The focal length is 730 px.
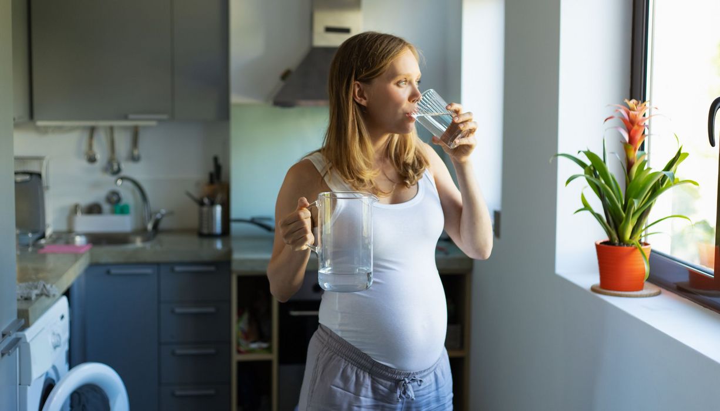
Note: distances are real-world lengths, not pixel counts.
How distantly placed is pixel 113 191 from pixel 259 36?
1.09 metres

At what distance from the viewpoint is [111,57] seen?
3322 mm

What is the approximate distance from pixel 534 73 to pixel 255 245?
4.95 feet

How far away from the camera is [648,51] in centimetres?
187

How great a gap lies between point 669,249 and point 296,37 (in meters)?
2.02

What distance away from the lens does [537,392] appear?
2.11 meters

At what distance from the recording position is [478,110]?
2979 millimetres

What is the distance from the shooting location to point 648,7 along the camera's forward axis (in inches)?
73.5

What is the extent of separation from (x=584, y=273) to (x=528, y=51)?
695 mm

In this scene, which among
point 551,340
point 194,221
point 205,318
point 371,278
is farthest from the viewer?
point 194,221

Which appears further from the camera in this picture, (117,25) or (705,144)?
(117,25)

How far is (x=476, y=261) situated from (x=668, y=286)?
120cm

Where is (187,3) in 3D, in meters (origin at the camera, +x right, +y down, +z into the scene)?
(-0.79, -0.92, 3.32)

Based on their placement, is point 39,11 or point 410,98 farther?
point 39,11

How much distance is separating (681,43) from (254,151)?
2.07 m

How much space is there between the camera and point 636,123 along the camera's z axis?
5.37ft

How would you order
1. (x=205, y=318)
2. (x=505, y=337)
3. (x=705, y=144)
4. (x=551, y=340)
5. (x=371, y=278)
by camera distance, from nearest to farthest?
(x=371, y=278) → (x=705, y=144) → (x=551, y=340) → (x=505, y=337) → (x=205, y=318)

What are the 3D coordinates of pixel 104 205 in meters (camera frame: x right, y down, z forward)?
(-1.27, 0.00, 3.63)

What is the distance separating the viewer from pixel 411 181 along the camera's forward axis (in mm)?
1515

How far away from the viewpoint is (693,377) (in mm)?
1281

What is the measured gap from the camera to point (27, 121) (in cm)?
353

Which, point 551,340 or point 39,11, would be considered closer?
point 551,340

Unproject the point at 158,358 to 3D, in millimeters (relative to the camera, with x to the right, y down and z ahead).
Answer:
(-845, 641, 3051)
